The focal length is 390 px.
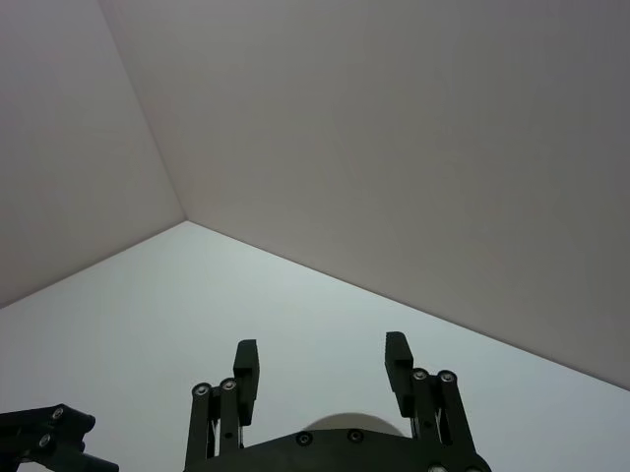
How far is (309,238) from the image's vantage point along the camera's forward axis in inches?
22.69

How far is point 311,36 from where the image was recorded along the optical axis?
39.6 centimetres

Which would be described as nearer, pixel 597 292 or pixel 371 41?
pixel 597 292

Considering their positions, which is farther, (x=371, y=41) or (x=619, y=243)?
(x=371, y=41)

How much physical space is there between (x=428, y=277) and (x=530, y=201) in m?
0.15

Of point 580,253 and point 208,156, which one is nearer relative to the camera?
point 580,253

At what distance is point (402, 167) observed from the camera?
0.39 meters

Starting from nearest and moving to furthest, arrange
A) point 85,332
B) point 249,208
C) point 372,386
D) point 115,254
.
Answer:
1. point 372,386
2. point 85,332
3. point 249,208
4. point 115,254

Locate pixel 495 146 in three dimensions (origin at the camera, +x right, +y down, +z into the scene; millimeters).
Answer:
(149, -73, 313)

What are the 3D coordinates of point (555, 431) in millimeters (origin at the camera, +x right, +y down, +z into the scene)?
(199, 160, 314)

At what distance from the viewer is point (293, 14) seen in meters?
0.40

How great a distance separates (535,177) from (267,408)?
321 millimetres

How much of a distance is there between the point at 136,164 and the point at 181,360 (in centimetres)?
48.2

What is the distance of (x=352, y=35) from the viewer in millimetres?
361

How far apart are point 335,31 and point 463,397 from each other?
0.37 metres

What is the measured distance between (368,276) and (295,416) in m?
0.21

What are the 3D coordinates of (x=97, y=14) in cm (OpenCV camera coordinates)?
(-37.9, -39.4, 68.0)

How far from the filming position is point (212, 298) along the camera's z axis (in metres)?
0.57

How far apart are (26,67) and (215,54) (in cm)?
35.9

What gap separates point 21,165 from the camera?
0.67m

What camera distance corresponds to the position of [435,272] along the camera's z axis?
427mm

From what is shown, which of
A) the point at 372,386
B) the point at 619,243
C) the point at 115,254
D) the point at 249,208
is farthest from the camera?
the point at 115,254

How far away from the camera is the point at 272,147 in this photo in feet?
1.75
